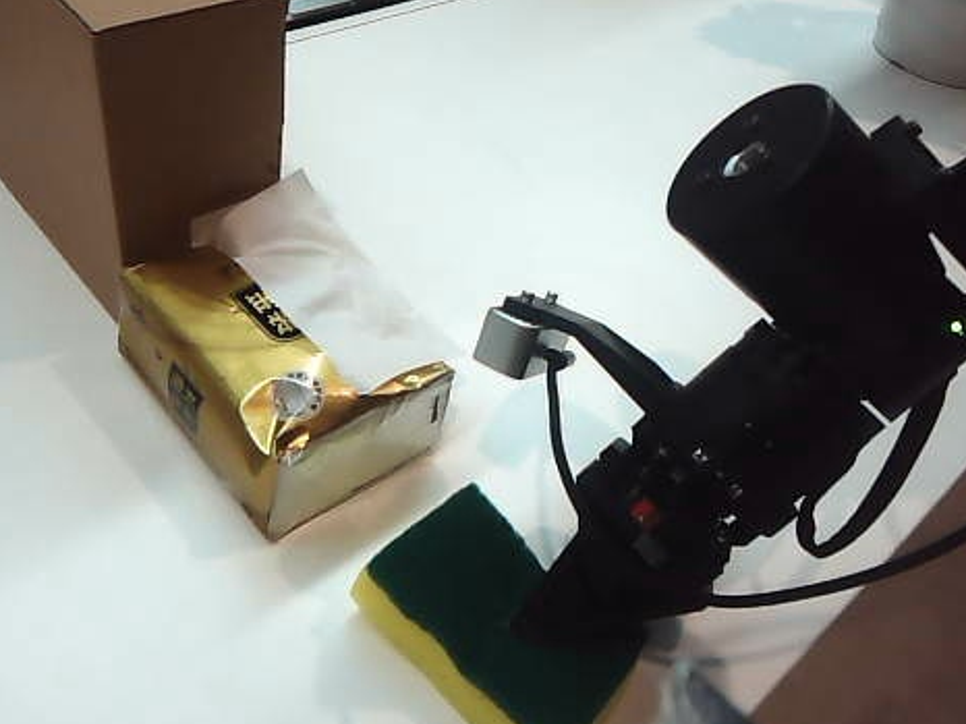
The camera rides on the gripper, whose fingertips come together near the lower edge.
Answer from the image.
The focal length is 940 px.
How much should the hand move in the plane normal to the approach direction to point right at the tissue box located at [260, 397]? It's 5.0 centimeters to the left and 13.7 centimeters down.
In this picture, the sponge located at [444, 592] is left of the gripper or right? Right for the sponge located at [444, 592].
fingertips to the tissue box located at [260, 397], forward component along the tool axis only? It's 26.4 centimeters.
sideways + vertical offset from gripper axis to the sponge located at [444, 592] The alignment correction needed for the sponge located at [444, 592] in the gripper's frame is 2.7 centimeters to the right and 19.3 centimeters down.
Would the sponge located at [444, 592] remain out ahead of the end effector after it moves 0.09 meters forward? yes
